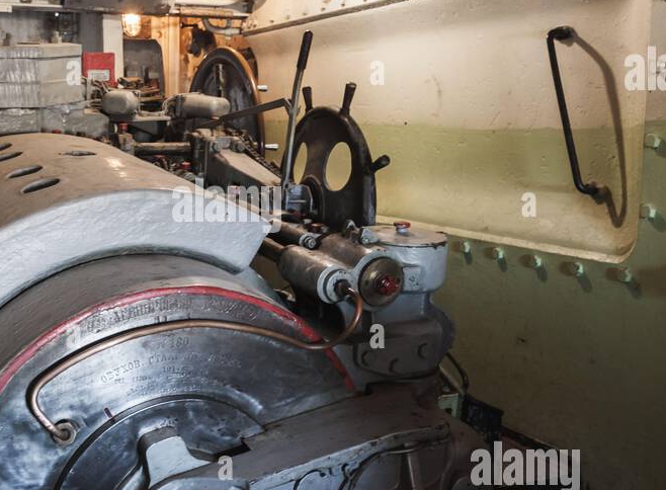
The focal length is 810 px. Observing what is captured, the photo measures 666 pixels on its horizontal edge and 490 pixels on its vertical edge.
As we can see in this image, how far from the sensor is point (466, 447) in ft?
8.10

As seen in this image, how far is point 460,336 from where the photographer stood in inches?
162

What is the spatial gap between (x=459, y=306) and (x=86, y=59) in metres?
3.23

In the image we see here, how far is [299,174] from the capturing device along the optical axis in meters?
6.20

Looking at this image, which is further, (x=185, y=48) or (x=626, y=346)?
(x=185, y=48)

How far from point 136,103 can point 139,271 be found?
276cm

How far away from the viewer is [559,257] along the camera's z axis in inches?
136

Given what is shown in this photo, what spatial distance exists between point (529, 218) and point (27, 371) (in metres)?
2.41

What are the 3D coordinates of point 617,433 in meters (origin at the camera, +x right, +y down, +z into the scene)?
(1.06, 0.71, 3.22)

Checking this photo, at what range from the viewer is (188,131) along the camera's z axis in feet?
17.2

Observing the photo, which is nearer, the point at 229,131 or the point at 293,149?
the point at 293,149

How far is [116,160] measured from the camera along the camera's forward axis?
3.03 meters

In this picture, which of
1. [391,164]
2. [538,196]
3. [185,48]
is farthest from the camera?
[185,48]

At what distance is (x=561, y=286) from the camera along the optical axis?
3.45 metres

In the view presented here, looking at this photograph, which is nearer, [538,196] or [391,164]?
[538,196]

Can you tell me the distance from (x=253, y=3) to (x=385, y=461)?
456cm

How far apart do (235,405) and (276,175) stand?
215 centimetres

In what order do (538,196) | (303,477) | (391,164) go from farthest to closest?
(391,164)
(538,196)
(303,477)

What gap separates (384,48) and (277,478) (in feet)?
10.0

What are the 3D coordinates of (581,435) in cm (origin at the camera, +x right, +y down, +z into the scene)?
(98, 76, 341)

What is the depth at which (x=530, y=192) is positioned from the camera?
3.71 m

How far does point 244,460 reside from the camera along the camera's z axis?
7.35ft

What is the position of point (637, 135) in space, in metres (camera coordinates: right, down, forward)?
(1.09, -0.40, 3.15)
